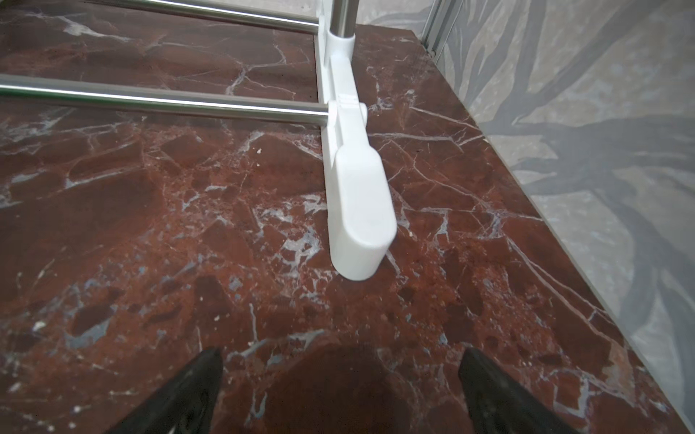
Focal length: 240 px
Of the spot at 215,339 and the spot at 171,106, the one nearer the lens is the spot at 215,339.
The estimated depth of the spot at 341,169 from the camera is 15.3 cm.
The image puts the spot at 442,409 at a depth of 13.1 cm.
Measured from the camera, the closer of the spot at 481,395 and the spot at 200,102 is the spot at 481,395.
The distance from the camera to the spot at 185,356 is 12.5 cm.
